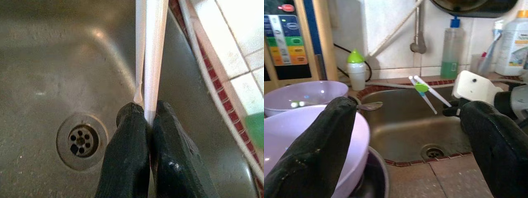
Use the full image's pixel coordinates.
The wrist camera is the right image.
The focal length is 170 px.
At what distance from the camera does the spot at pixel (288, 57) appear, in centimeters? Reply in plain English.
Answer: The camera is separated from the spot at pixel (288, 57) by 35.9 cm.
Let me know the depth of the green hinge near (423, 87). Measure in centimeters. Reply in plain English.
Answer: The z-distance from the camera to the green hinge near (423, 87) is 30.2 cm.
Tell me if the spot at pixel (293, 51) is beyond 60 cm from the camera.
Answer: no
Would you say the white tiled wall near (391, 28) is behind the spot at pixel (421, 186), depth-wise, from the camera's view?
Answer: yes
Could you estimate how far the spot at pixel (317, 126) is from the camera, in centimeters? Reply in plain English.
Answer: From the viewpoint of this photo, the spot at pixel (317, 126) is 6.8 cm away.
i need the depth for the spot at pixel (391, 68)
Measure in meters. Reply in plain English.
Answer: The range from the camera to the spot at pixel (391, 68) is 0.593 m.
